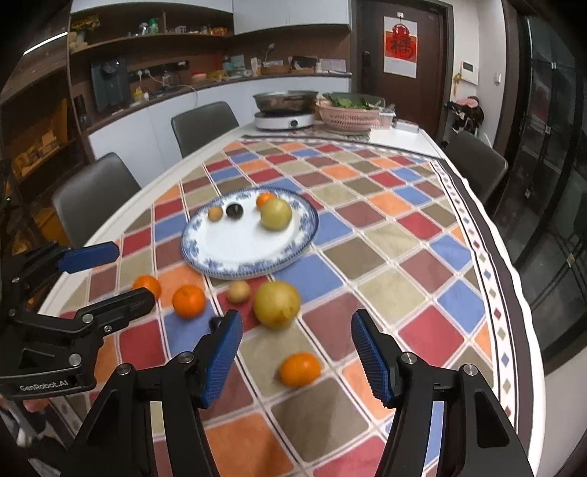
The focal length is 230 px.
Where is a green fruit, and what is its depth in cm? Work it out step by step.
Pixel: (276, 300)
Opposite edges: (264, 324), (287, 283)
Size in the image = sqrt((287 - 264)**2 + (324 - 283)**2) = 47 px
Physical size ~ 4.6 cm
Distance from the camera = focal length * physical size / size in the image = 230 * 4.6 / 47 = 22.5 cm
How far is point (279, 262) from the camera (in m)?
0.28
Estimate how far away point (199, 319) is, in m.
0.24
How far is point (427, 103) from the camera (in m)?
1.62
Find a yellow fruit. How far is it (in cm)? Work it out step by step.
Pixel: (239, 290)
Opposite edges: (238, 280), (238, 303)
Size in the image = 303 - 280 = 23 px
Physical size ~ 2.5 cm
Distance from the camera = focal length * physical size / size in the image = 230 * 2.5 / 23 = 25.0 cm
